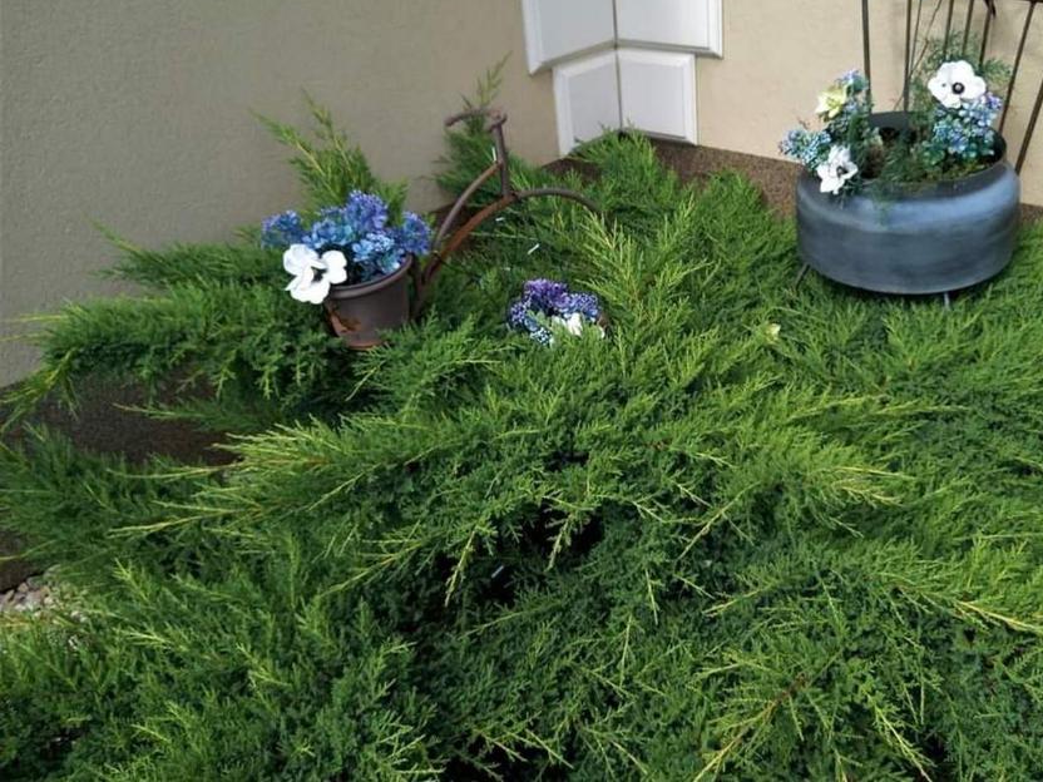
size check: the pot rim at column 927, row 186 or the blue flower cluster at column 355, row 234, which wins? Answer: the pot rim
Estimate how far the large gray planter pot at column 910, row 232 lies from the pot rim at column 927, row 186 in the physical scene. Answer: 0.09 meters
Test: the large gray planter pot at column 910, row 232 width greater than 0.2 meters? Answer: yes
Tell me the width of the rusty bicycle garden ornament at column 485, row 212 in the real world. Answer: 0.42 meters
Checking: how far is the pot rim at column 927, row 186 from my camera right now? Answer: 2.58 meters
